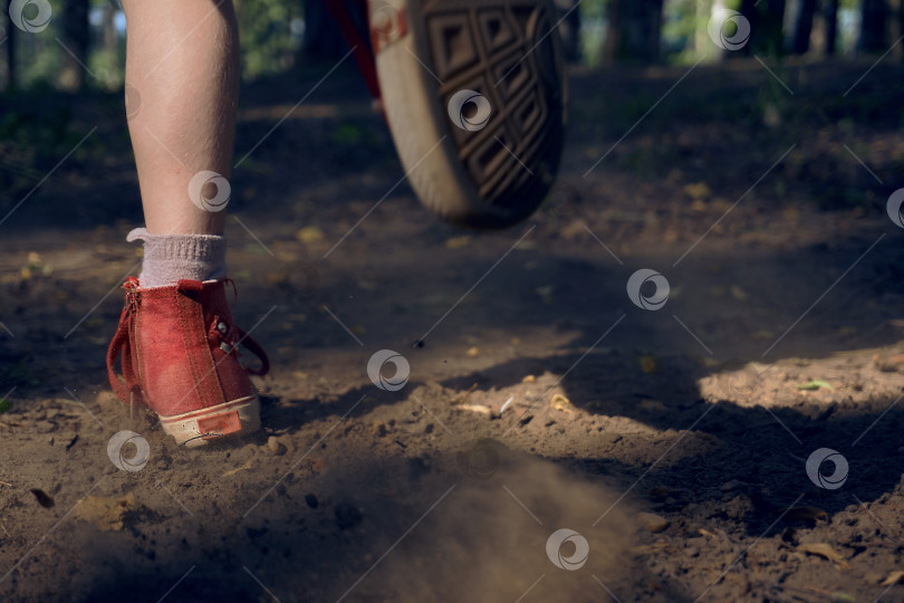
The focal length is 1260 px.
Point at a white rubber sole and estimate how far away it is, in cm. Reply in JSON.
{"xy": [213, 422], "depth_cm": 87.4}
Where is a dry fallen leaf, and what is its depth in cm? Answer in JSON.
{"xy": [105, 510], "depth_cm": 78.6}
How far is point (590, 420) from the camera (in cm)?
95.4
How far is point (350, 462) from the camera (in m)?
0.855
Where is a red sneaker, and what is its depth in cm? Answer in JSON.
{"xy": [185, 360], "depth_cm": 87.5}
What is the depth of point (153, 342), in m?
0.880
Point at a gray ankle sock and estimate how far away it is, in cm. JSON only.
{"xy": [180, 257], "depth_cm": 86.4}
